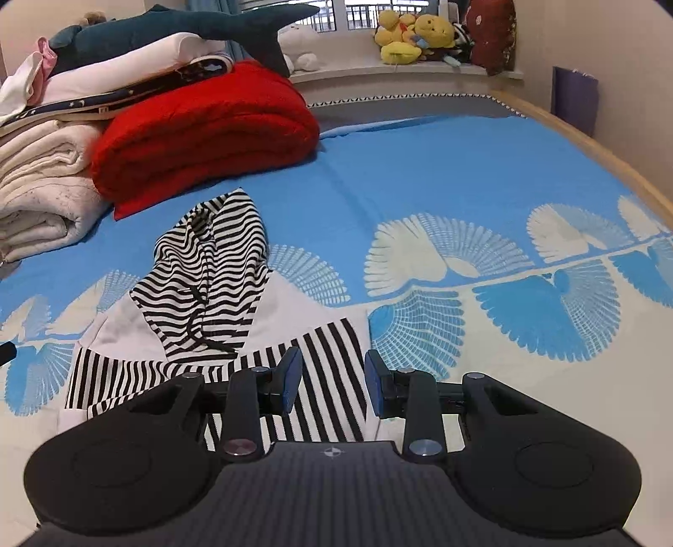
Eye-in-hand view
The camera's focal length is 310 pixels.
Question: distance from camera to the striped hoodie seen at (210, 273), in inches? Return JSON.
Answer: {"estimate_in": 18.8}

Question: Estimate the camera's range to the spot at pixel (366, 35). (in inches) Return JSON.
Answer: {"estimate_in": 55.1}

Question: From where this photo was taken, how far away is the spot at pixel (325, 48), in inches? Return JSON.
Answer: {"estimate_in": 41.2}

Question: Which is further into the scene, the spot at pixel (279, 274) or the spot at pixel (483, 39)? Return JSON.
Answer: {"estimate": "spot at pixel (483, 39)"}

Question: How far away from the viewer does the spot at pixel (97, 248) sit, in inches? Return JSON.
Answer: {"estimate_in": 23.8}

